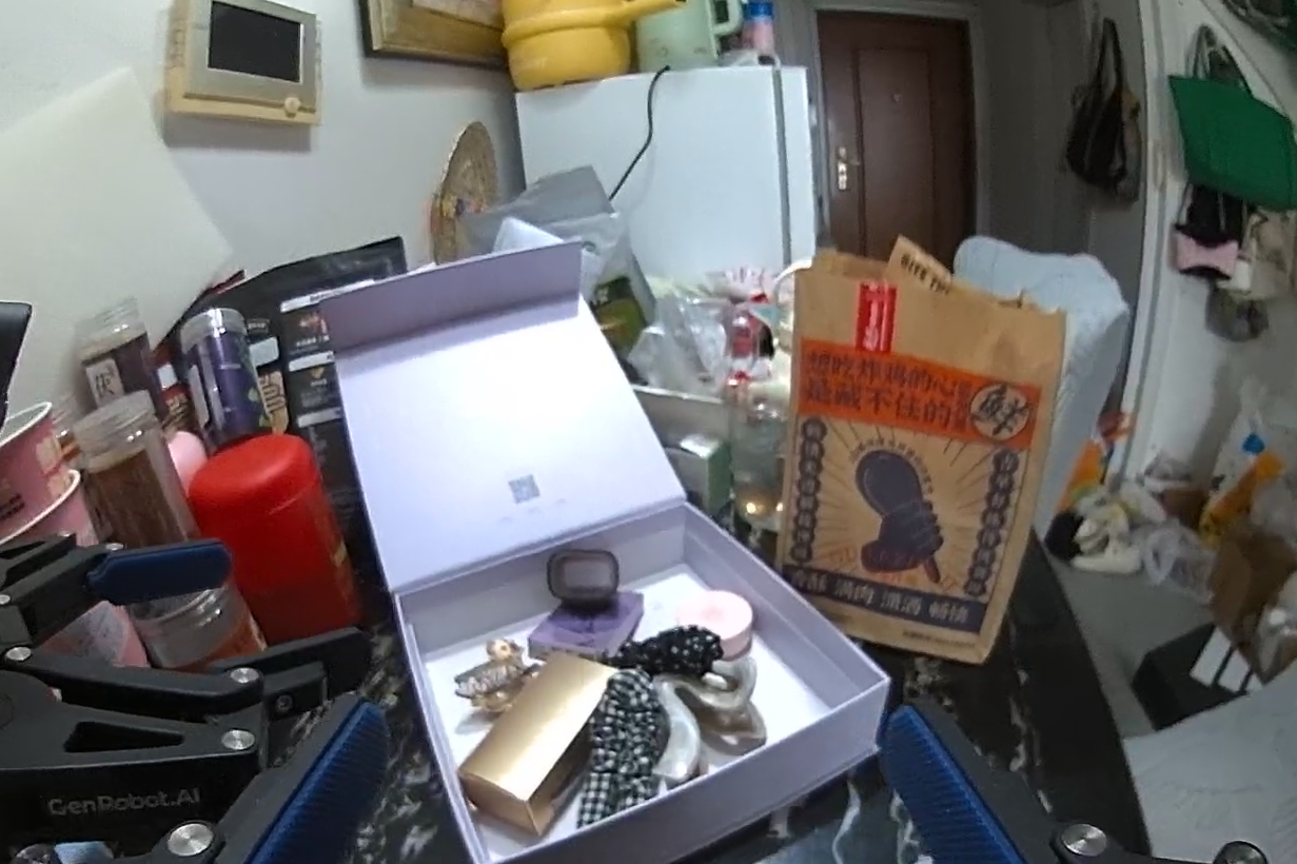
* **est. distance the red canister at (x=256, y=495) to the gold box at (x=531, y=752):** 25 centimetres
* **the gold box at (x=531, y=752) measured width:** 5 centimetres
